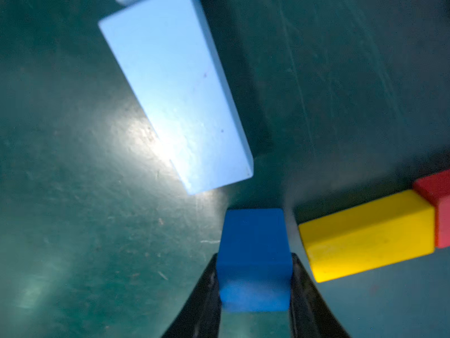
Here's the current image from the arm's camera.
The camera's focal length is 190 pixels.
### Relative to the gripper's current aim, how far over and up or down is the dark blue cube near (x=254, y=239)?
left: 0.2 cm, up: 2.3 cm

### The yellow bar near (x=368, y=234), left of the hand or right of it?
right

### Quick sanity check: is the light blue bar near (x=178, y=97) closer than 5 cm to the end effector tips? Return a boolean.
false

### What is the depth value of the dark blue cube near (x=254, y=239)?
8.3 cm

